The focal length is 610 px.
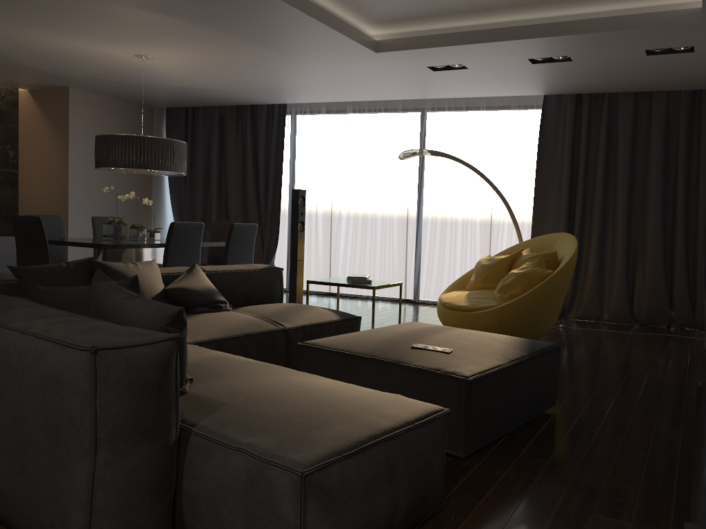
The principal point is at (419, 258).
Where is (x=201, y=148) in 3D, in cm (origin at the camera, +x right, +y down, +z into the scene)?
(-307, -155, 854)

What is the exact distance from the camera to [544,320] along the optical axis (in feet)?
15.8

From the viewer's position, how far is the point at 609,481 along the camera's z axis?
251 cm

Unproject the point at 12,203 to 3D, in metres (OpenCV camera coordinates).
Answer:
(-5.18, -0.70, 7.72)

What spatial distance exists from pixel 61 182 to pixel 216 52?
11.0 feet

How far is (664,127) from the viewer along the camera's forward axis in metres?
6.38

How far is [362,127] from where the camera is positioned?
7.91m

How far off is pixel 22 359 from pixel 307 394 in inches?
34.1

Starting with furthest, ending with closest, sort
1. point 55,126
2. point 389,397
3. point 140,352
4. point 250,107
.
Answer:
1. point 250,107
2. point 55,126
3. point 389,397
4. point 140,352

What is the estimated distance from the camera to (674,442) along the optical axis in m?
3.01

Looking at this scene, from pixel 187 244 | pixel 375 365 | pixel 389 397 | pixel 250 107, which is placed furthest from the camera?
pixel 250 107

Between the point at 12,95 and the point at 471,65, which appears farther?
the point at 12,95

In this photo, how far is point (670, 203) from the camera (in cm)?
652

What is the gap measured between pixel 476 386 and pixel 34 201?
7.26 m

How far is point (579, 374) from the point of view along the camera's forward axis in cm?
435

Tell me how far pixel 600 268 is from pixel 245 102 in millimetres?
4879

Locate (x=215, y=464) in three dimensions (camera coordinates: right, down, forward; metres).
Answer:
(-0.59, 0.60, 1.76)

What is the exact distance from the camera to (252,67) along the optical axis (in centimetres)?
600

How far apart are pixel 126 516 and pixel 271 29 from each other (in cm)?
398

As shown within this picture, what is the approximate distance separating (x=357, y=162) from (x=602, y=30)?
4.20 meters

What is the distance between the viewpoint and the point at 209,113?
8562 mm

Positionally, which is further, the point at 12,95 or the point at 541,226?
the point at 12,95
